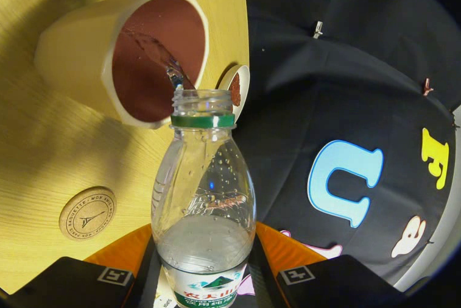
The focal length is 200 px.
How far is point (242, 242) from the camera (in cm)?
9.7
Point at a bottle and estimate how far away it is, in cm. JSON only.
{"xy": [204, 223], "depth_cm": 9.3}
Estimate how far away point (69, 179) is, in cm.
17.3
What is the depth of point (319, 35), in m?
0.70
